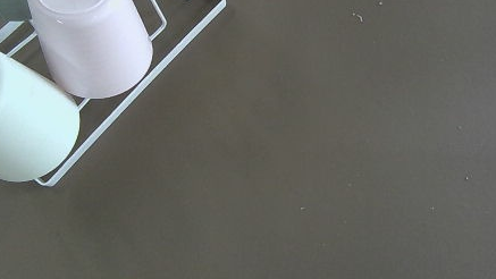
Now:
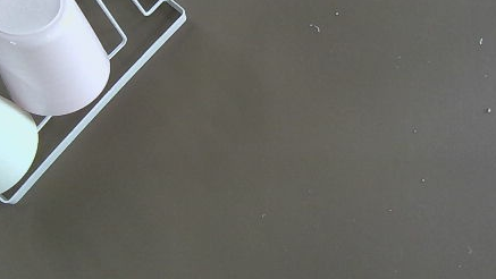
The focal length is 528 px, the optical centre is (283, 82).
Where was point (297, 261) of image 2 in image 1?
[336, 256]
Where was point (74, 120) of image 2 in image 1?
[112, 104]
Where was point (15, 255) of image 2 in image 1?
[50, 239]
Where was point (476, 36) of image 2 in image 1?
out of view
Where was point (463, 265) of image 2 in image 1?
out of view
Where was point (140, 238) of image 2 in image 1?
[176, 227]
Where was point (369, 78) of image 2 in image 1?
[412, 71]
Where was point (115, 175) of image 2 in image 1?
[151, 161]
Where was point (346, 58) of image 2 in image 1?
[389, 49]
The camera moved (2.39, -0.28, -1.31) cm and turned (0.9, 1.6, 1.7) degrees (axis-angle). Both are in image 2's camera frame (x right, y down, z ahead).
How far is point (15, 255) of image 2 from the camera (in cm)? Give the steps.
Same point in image 1: (50, 239)
Lens distortion: small
Corrected for the turn = (50, 239) rotated by (-0.9, -1.6, -1.7) degrees = (36, 257)
Parallax in x = 36 − 15 = 21 px
Pixels from centre = 36 − 283 = -247 px
Depth = (focal length × move right − pixels from centre × move ahead) / parallax = (528 × 2.39 − (-247) × (-1.31)) / 21 = (1261.92 − 323.57) / 21 = 938.35 / 21 = 44.7 cm
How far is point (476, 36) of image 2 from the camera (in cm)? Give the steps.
Same point in image 1: out of view, so can't triangulate
Depth by eye ≈ 53.2 cm
